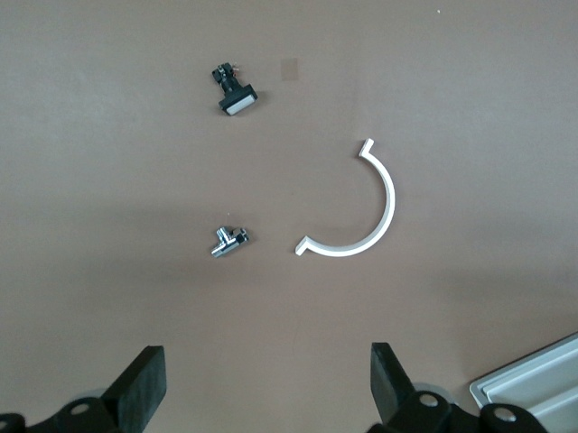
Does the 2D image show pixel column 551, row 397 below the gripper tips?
Yes
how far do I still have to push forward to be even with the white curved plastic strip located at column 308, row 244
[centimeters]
~35.1 centimeters
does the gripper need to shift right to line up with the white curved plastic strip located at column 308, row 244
Yes
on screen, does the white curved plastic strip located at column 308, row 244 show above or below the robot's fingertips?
Above
